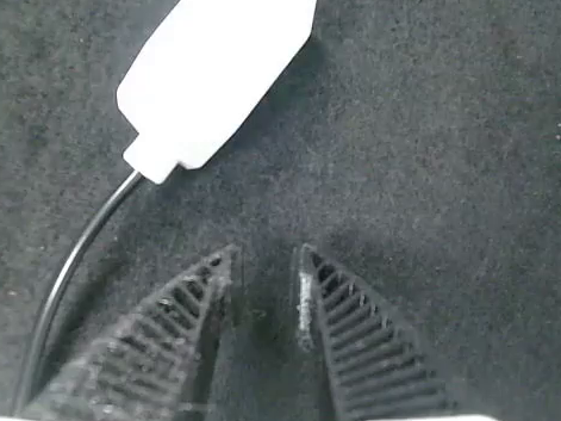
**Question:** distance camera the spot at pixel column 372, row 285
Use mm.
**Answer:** 133

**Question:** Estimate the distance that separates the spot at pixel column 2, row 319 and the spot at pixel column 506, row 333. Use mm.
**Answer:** 121

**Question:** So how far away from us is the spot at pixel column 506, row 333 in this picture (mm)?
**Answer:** 137

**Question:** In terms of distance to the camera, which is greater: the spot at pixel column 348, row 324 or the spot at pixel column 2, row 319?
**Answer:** spot at pixel column 2, row 319

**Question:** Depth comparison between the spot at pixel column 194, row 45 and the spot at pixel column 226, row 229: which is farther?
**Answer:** spot at pixel column 226, row 229

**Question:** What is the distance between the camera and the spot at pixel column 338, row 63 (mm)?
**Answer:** 136

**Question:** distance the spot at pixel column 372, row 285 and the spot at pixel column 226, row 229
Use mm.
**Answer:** 38

